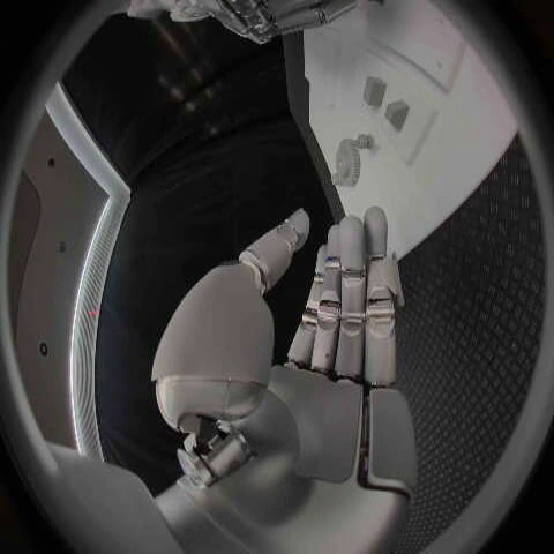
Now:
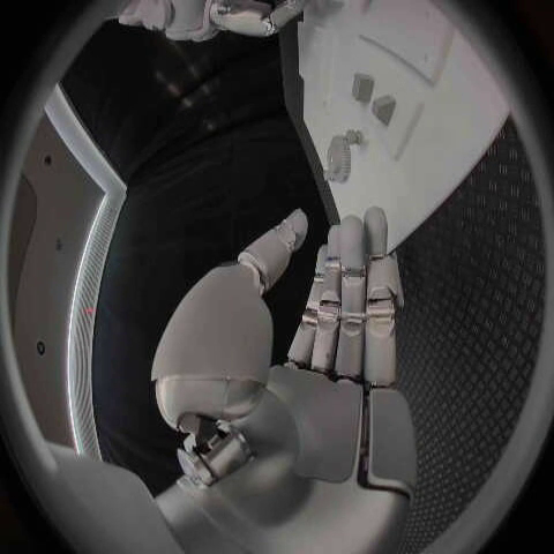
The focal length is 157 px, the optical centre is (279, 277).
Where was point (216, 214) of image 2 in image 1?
[220, 217]
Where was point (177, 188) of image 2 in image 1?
[180, 191]
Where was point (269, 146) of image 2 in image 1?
[273, 149]
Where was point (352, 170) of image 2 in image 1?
[362, 174]
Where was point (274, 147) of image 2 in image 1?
[277, 150]
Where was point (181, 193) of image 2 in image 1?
[185, 196]
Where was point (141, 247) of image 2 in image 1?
[145, 250]
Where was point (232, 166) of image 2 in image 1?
[236, 170]
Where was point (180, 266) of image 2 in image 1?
[184, 269]
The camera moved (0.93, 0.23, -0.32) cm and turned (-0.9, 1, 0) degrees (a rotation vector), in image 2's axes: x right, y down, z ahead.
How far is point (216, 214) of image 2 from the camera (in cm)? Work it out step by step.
Same point in image 1: (220, 217)
Lens distortion: too large to triangulate
Estimated depth ≈ 98.7 cm
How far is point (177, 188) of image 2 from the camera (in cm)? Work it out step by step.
Same point in image 1: (180, 191)
Lens distortion: too large to triangulate
Estimated depth ≈ 115.1 cm
